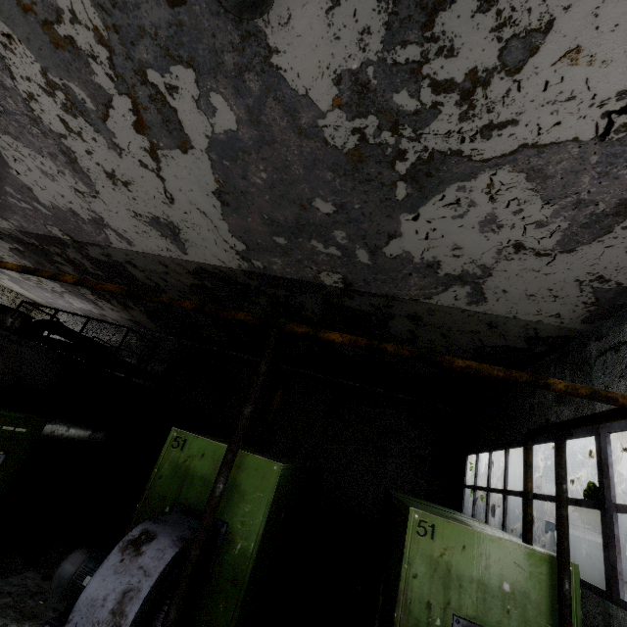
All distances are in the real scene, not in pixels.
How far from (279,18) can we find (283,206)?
8.57 ft

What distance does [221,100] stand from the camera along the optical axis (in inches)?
159

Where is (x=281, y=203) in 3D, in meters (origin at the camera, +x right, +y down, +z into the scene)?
(-0.55, -1.91, 5.42)

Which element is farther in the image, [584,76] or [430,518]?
[430,518]

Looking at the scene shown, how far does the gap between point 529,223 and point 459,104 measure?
6.71ft

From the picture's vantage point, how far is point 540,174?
146 inches

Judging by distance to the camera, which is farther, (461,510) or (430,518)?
(461,510)

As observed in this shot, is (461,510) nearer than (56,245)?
No

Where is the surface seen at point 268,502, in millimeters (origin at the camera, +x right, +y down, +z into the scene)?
(-660, 2794, 4645)

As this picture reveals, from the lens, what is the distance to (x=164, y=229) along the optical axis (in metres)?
7.38

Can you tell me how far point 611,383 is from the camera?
5277mm

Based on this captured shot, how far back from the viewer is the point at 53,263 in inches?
474

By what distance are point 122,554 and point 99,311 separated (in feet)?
56.2

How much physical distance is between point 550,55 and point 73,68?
560 cm

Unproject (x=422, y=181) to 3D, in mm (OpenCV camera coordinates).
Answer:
(1481, -1786, 4250)

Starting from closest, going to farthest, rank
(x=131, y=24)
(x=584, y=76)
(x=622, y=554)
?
(x=584, y=76)
(x=131, y=24)
(x=622, y=554)

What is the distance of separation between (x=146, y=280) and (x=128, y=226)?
11.3 ft

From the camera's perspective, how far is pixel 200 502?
4773 millimetres

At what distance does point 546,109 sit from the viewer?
3.12m

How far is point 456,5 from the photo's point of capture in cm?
265

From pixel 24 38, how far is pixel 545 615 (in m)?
9.64

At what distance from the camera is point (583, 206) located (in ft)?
12.8

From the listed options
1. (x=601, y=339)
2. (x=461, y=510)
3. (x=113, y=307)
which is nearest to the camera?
(x=601, y=339)
